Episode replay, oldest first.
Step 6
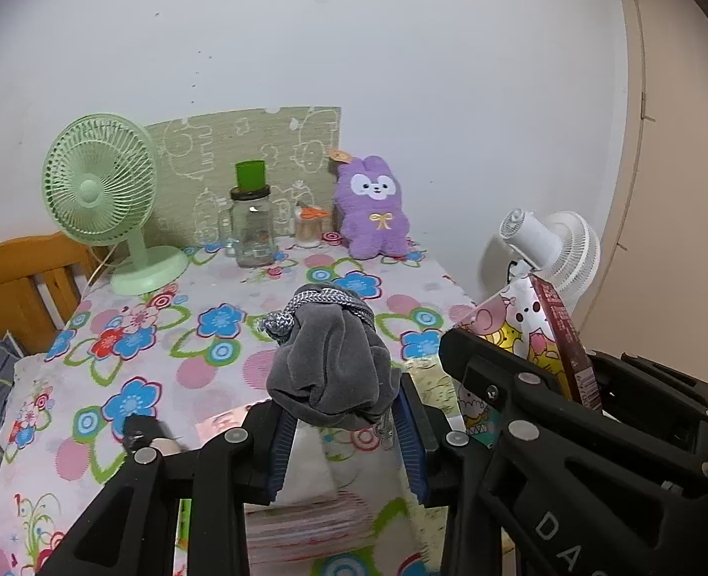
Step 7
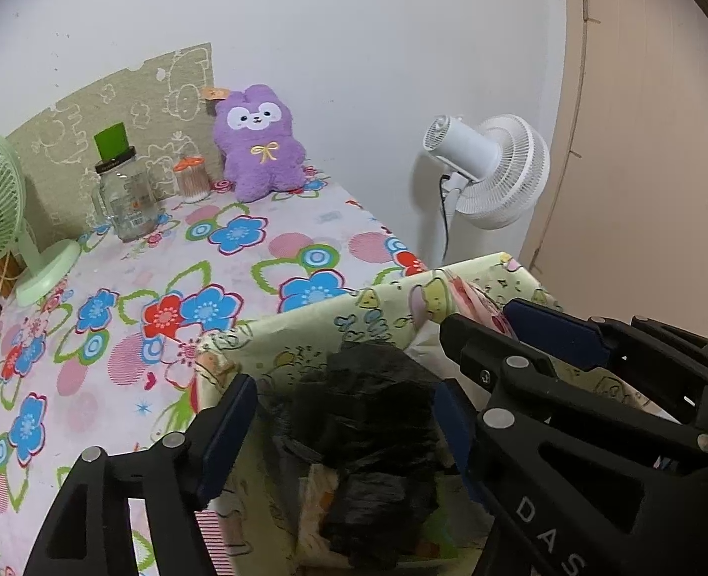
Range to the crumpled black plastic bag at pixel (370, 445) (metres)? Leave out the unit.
0.118
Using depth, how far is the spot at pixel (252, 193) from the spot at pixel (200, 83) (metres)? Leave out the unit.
0.252
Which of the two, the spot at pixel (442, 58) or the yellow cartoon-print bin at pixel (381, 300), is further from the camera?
spot at pixel (442, 58)
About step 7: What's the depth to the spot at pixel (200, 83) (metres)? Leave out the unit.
0.409
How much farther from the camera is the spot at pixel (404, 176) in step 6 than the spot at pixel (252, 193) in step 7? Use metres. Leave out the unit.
0.230
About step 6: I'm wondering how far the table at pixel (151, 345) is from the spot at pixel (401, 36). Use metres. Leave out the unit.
0.737
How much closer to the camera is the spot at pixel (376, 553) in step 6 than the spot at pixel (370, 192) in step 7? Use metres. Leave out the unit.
0.561
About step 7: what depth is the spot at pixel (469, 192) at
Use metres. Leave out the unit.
0.634
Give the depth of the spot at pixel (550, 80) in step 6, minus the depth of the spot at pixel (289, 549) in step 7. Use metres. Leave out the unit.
0.495
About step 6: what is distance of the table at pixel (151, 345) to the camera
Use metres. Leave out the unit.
0.348
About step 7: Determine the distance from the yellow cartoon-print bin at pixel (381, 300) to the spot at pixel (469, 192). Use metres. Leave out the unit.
0.578
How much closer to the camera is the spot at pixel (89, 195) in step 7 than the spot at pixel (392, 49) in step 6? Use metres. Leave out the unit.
0.095
